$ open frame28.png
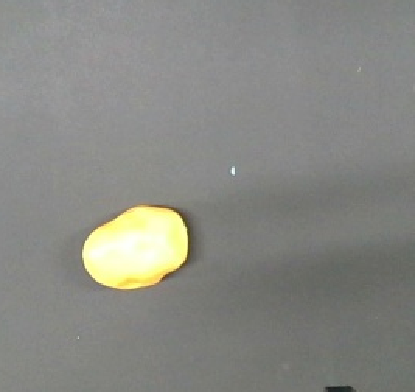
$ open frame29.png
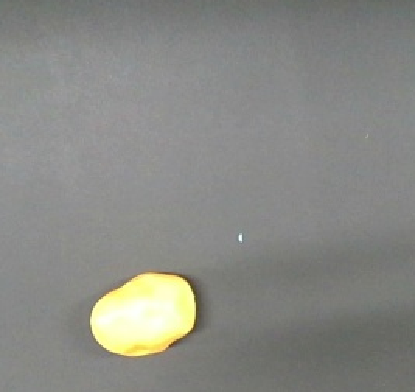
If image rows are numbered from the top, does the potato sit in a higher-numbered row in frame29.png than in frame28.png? yes
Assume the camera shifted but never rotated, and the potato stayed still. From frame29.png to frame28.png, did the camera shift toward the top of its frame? no
